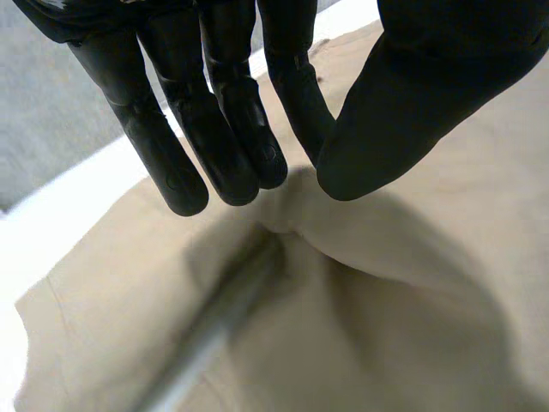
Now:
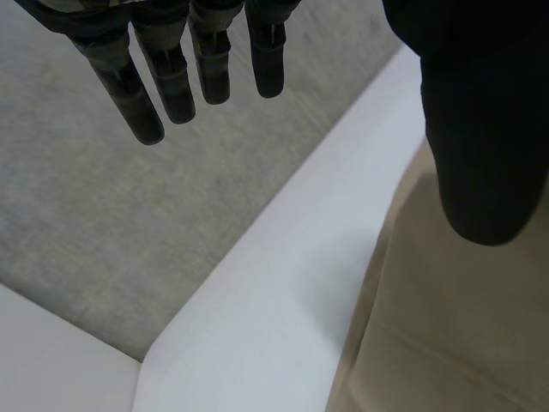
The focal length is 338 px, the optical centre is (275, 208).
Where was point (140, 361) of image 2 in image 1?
[3, 211]
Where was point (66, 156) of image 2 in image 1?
out of view
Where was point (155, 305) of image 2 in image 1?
[32, 164]
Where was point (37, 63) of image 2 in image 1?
out of view
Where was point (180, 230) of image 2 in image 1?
[75, 102]
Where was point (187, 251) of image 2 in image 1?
[77, 125]
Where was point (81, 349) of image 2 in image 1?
out of view
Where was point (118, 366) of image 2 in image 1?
out of view
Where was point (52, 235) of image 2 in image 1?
out of view
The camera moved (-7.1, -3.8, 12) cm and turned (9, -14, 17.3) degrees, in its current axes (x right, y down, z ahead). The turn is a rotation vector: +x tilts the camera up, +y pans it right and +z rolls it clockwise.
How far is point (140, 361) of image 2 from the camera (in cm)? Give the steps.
Same point in image 1: (3, 211)
Lens distortion: small
With the camera's turn undone = (3, 211) rotated by (-9, 14, -17.3) degrees = (131, 320)
Parallax in y = 320 - 361 = -41 px
Pixels from centre = 320 - 208 = 112 px
Depth = (focal length · move down - pixels from centre · move ahead) / parallax = (338 · (-3.8) - 112 · 12) / (-41) = (-1284.4 - 1344) / (-41) = -2628.4 / (-41) = 64.1 cm
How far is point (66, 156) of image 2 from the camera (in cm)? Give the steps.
Same point in image 1: out of view, so can't triangulate
Depth by eye ≈ 55.4 cm
